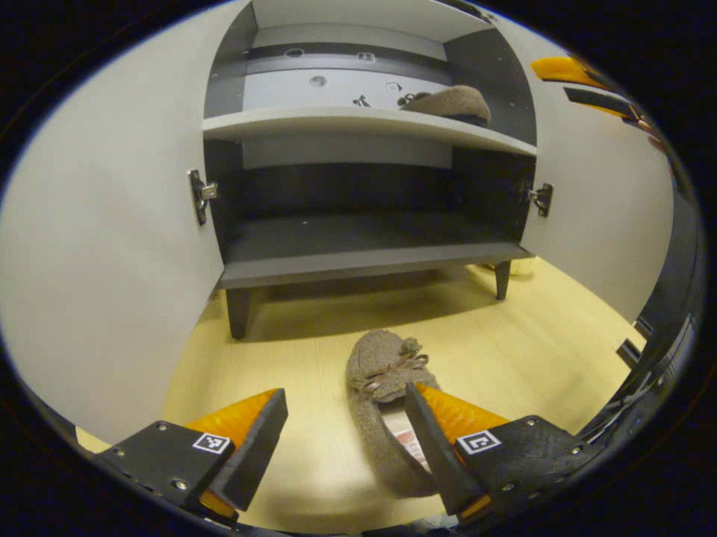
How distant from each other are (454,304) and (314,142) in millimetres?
463

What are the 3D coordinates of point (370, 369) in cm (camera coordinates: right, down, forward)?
(1.3, 11.8, 22.5)

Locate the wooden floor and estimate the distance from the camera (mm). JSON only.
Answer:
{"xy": [535, 350], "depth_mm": 290}

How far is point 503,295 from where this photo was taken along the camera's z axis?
0.419 metres

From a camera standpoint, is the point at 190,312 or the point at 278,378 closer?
the point at 190,312

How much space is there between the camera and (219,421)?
8.2 centimetres

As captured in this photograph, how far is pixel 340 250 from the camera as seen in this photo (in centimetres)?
31.0

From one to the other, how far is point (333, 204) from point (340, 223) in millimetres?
122

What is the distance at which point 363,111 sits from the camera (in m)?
0.204

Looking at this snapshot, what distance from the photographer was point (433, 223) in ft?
1.427

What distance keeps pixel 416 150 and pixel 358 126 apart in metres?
0.271

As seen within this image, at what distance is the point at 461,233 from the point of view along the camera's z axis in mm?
392

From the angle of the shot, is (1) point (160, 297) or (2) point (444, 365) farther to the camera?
(2) point (444, 365)

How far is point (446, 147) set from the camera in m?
0.509

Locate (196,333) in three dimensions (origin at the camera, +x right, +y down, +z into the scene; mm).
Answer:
(-254, 116, 300)

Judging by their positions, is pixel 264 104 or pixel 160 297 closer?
pixel 160 297

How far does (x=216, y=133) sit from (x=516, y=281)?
654mm

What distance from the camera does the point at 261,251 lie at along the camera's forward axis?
0.986 ft
